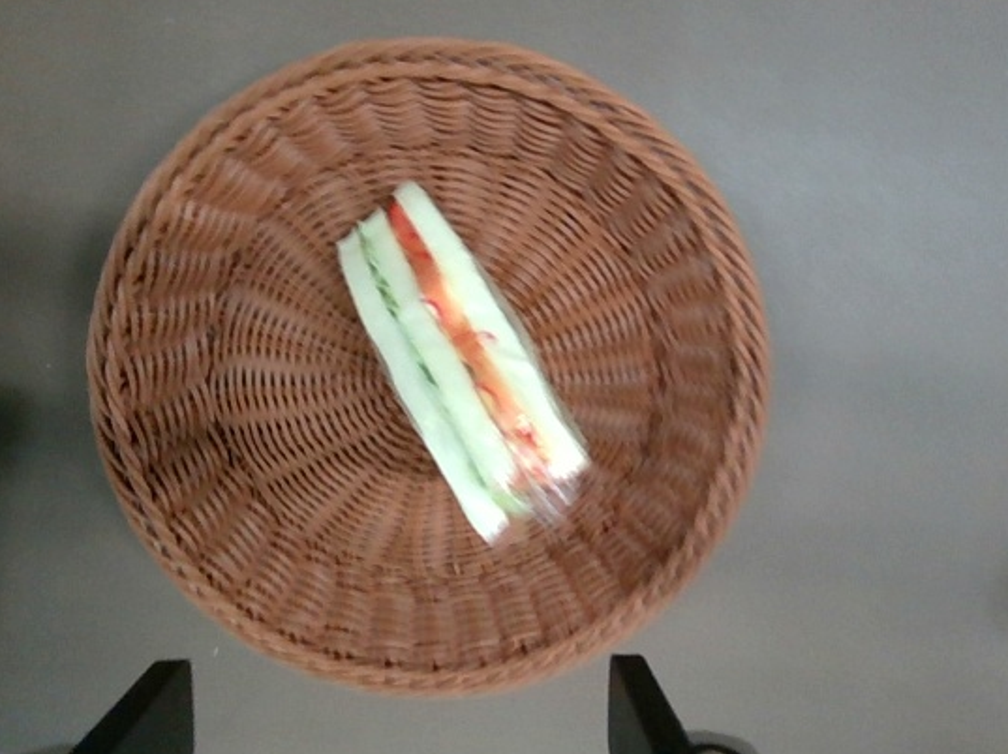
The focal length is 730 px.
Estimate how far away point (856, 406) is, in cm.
39.0
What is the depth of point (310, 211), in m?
0.332
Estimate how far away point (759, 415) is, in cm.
32.3
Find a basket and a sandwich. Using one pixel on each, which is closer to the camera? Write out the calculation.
Basket: at (198, 484), depth ≈ 34.2 cm
Sandwich: at (458, 361), depth ≈ 27.2 cm
Comparison: 27.2 < 34.2
Closer: sandwich
